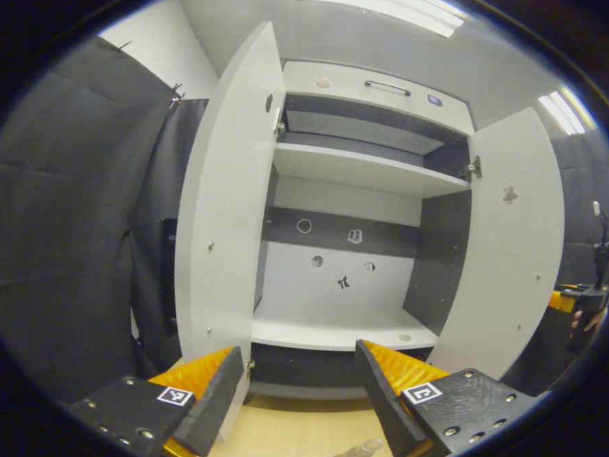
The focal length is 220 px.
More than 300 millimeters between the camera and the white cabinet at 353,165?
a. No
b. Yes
b
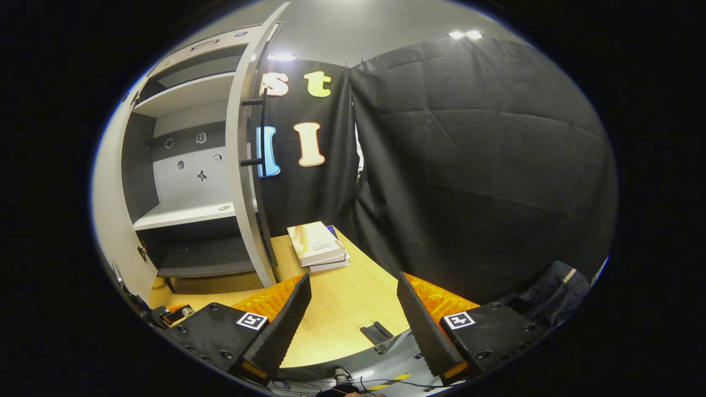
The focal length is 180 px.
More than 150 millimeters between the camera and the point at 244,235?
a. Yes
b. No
a
